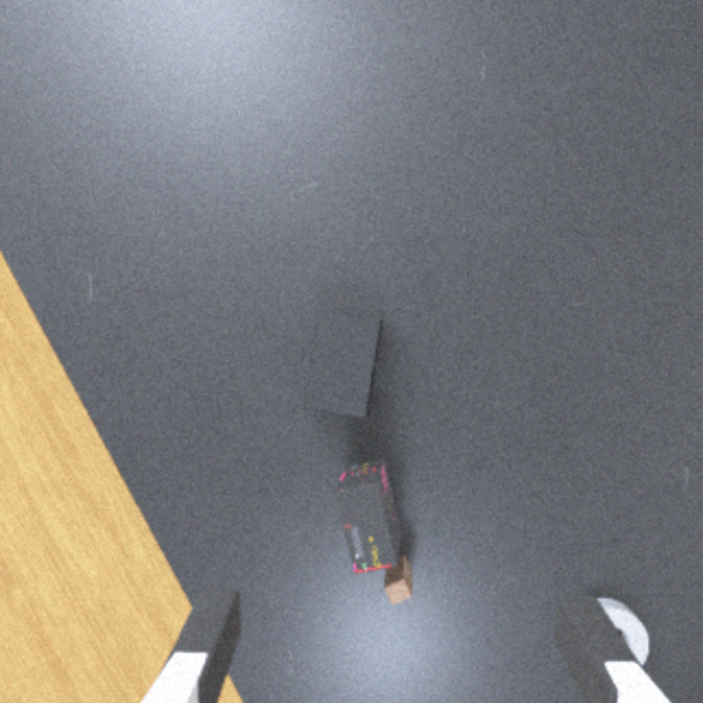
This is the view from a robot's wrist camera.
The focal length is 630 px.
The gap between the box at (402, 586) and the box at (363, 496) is 21 millimetres.
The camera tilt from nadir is 6 deg.
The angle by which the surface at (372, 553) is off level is 0 deg.
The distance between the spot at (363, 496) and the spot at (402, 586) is 85 millimetres.
